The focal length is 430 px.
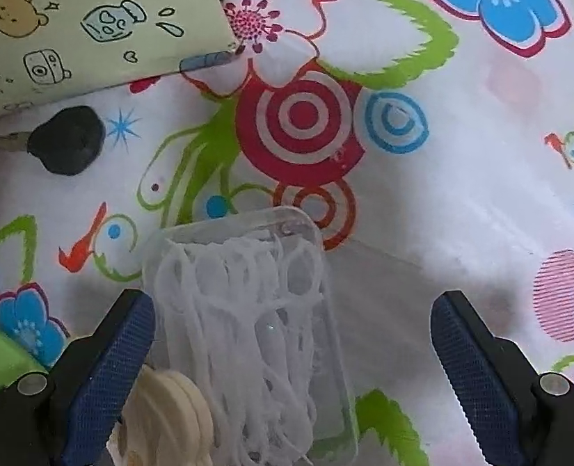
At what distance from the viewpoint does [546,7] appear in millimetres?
168

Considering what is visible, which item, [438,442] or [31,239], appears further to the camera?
[31,239]

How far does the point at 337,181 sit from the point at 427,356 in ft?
0.236

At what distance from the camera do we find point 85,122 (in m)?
0.162

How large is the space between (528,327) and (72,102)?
211 mm

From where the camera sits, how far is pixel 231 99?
16.6 cm

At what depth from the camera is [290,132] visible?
0.528 ft

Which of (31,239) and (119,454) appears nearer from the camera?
(119,454)

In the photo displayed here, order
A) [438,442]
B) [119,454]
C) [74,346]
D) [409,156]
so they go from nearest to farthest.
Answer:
[74,346] < [119,454] < [438,442] < [409,156]

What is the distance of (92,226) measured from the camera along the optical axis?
158 millimetres

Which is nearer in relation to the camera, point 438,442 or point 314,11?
point 438,442

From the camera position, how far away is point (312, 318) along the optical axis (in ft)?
0.477

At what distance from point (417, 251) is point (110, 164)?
124 mm

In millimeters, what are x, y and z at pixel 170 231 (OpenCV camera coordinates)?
(-43, 0, 156)

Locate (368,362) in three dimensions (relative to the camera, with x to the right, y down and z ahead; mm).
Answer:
(28, 45, 142)

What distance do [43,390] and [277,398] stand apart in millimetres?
74

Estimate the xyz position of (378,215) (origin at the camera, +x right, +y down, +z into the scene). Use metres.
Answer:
(0.033, -0.006, 0.152)

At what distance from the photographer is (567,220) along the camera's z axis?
147mm

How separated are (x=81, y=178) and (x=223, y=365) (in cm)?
9.8

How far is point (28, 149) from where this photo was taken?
16.5 cm

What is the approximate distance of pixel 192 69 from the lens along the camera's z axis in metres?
0.169

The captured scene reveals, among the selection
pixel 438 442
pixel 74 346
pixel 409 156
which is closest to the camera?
pixel 74 346

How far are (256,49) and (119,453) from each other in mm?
162
